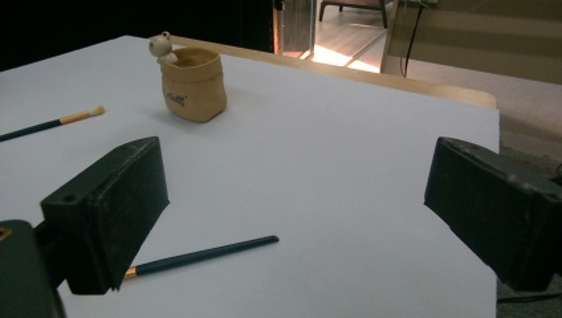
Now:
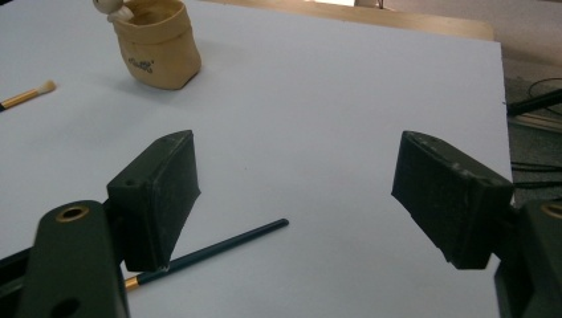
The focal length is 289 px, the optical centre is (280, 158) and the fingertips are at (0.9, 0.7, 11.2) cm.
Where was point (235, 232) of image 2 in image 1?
[225, 242]
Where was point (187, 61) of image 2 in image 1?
[215, 99]
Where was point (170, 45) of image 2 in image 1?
[202, 85]
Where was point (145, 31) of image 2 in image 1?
[184, 71]
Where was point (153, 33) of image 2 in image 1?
[190, 74]
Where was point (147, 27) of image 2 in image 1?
[187, 69]
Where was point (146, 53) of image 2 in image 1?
[182, 89]
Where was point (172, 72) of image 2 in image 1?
[201, 107]
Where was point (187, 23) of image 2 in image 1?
[219, 69]
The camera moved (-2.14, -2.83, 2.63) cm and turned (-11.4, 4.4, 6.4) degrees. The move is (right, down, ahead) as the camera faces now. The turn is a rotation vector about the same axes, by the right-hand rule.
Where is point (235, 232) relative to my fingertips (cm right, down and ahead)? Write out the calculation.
Same point in image 1: (225, 242)
Lens distortion: small
Corrected for the turn = (225, 242) rotated by (11.4, -4.4, -6.4) degrees = (211, 190)
Disparity in y = 190 - 232 = -42 px
Pixels from centre = 190 - 158 = 32 px
Depth = (focal length · move down - pixels from centre · move ahead) / disparity = (289 · (-2.83) - 32 · 2.63) / (-42) = (-817.87 - 84.16) / (-42) = -902.03 / (-42) = 21.5 cm
Right of the camera = (x - centre x) · depth / focal length = (235 - 280) · 21.5 / 289 = -3.3 cm
Down from the camera = (y - centre y) · depth / focal length = (232 - 158) · 21.5 / 289 = 5.5 cm
Offset = (right, down, depth) - fingertips = (-3.3, 5.5, 21.5) - (0.9, 0.7, 11.2) = (-4.2, 4.8, 10.3) cm
Would closing now pinch that exact spot? no
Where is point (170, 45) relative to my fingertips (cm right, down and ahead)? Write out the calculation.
Same point in image 1: (202, 85)
Lens distortion: small
Corrected for the turn = (202, 85) rotated by (11.4, -4.4, -6.4) degrees = (159, 29)
Disparity in y = 29 - 45 = -16 px
Pixels from centre = 29 - 158 = -129 px
Depth = (focal length · move down - pixels from centre · move ahead) / disparity = (289 · (-2.83) - (-129) · 2.63) / (-16) = (-817.87 - (-339.27)) / (-16) = -478.6 / (-16) = 29.9 cm
Right of the camera ≈ -11.5 cm
Down from the camera ≈ -11.8 cm
Offset = (right, down, depth) - fingertips = (-11.5, -11.8, 29.9) - (0.9, 0.7, 11.2) = (-12.4, -12.5, 18.7) cm
Would closing now pinch that exact spot? no
